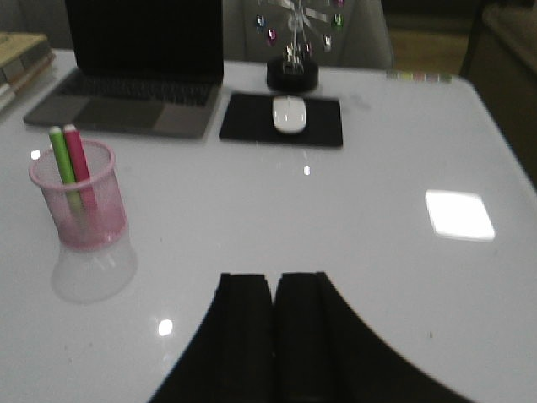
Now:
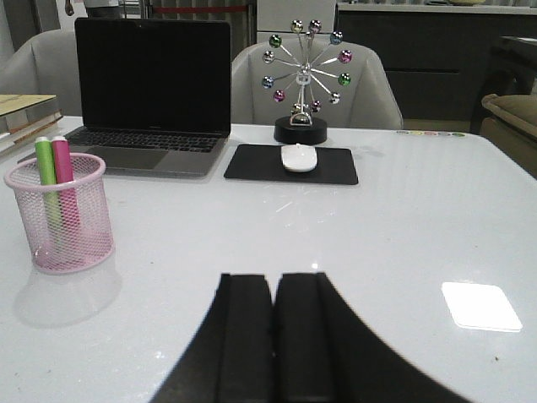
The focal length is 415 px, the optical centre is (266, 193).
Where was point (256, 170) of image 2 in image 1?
[249, 128]
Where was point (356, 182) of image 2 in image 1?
[342, 145]
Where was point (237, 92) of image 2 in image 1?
[229, 22]
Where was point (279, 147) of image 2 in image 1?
[270, 99]
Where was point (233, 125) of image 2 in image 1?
[226, 64]
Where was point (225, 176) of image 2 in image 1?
[220, 136]
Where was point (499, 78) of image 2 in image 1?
out of view
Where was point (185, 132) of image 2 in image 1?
[179, 77]
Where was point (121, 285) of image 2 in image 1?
[138, 260]
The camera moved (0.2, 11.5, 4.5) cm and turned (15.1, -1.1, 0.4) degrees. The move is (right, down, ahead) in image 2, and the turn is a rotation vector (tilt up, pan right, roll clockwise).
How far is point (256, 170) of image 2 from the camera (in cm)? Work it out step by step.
Match in image 1: (249, 128)
Lens distortion: small
Corrected for the turn = (249, 128) rotated by (-15.1, 1.1, -0.4) degrees = (257, 238)
Shift in y = 238 − 170 = 68 px
Pixels from centre = 238 − 193 = 45 px
Depth = (focal length × move down − pixels from centre × move ahead) / shift = (415 × 11.5 − 45 × 4.5) / 68 = (4772.5 − 202.5) / 68 = 4570 / 68 = 67.2 cm
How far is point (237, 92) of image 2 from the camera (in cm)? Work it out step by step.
Match in image 1: (229, 22)
Lens distortion: small
Corrected for the turn = (229, 22) rotated by (-15.1, 1.1, -0.4) degrees = (239, 140)
Shift in y = 140 − 92 = 48 px
Pixels from centre = 140 − 193 = -53 px
Depth = (focal length × move down − pixels from centre × move ahead) / shift = (415 × 11.5 − (-53) × 4.5) / 48 = (4772.5 − (-238.5)) / 48 = 5011 / 48 = 104.4 cm
